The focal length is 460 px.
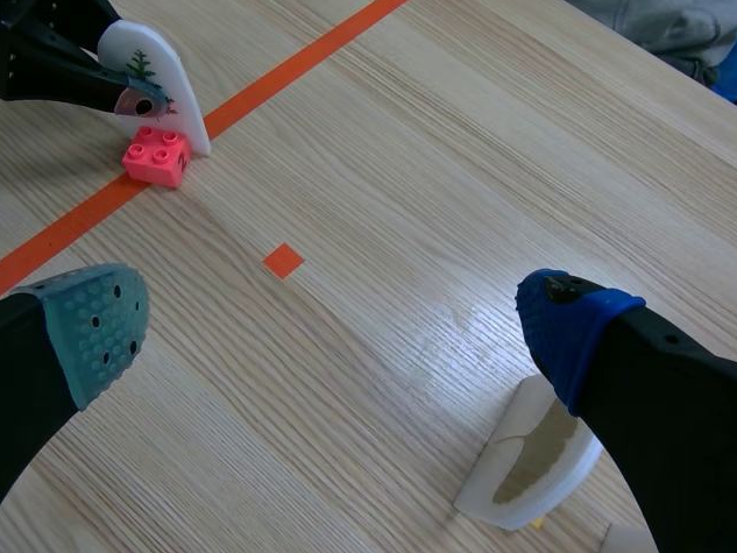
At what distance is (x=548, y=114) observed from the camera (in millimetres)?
381

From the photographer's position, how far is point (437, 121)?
36.4 cm

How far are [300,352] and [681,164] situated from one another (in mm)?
349

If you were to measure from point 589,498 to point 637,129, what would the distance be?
0.994 ft

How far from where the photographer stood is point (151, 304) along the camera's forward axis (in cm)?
28.1

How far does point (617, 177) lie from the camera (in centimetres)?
36.2

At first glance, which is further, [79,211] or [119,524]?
[79,211]

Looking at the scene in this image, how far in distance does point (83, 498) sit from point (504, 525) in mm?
214

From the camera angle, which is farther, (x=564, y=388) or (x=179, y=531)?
(x=179, y=531)

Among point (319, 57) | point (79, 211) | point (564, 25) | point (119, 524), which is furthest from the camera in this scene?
point (564, 25)

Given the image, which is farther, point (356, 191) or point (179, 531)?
point (356, 191)

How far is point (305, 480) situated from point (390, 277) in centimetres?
13.4

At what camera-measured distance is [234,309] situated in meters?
0.29

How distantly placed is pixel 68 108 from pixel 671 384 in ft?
1.30

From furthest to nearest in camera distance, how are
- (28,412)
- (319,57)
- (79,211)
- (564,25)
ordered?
(564,25), (319,57), (79,211), (28,412)

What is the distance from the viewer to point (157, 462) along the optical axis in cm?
24.9

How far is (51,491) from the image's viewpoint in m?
0.24

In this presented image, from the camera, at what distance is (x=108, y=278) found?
0.10 m

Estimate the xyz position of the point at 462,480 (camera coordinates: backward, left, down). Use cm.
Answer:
(-26.3, -5.5, 11.8)

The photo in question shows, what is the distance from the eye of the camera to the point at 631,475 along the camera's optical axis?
0.08 meters

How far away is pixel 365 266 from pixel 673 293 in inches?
8.90

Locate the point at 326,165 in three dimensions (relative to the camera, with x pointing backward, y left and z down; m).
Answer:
(-0.336, 0.031, -0.081)

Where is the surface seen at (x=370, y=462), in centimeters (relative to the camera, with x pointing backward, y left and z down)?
(-26.1, -0.1, 10.7)
